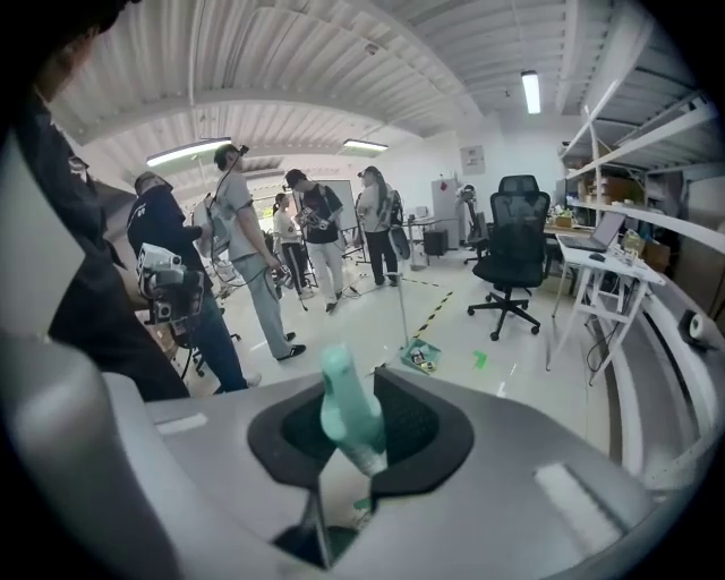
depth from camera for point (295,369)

From the viewpoint of this photo, point (295,369) is 51.5 inches away.

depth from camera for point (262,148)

From the viewpoint of this photo, point (262,148) is 106.4 inches away.

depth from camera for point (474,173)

From the viewpoint of this photo, point (474,173) is 114.2 inches away.

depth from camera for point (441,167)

From the viewpoint of this photo, point (441,167) is 134.0 inches away.

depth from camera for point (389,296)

From the viewpoint of this photo, point (389,296) is 87.2 inches away.

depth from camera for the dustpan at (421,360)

From the viewpoint of this photo, the dustpan at (421,360) is 45.2 inches away.

